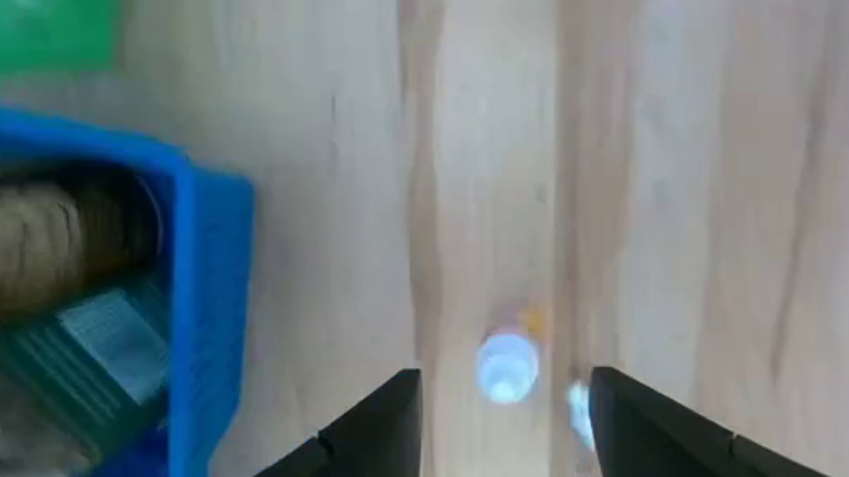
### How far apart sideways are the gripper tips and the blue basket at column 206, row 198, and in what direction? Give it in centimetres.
7.6 cm left

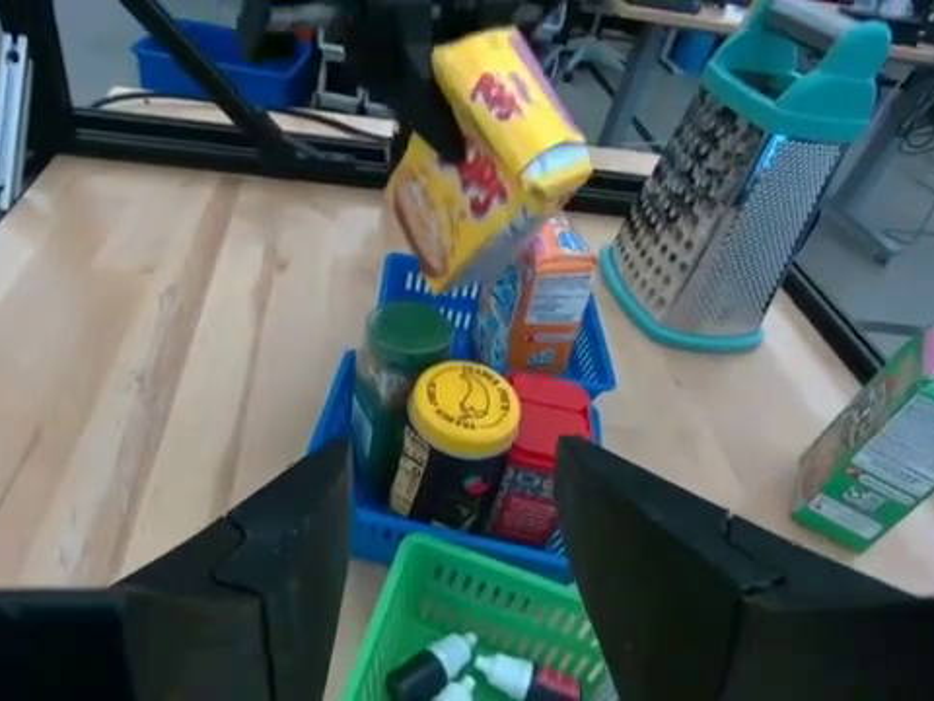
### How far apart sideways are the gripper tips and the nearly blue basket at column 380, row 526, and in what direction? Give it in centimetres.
1.6 cm left

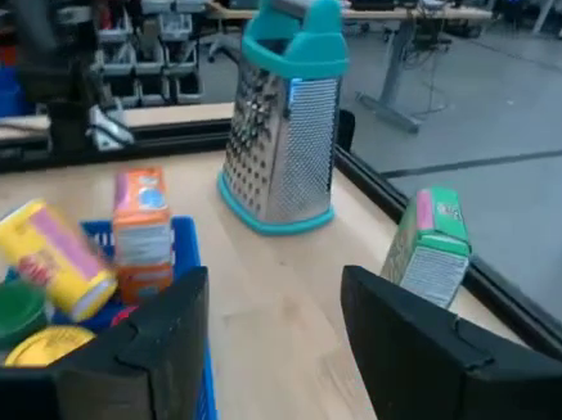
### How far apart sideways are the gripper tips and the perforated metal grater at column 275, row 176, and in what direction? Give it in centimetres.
3.3 cm right

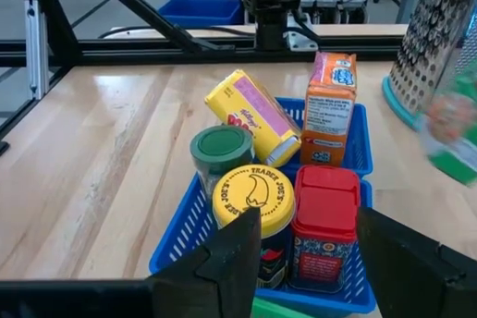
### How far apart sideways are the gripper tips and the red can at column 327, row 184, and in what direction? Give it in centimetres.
2.4 cm right

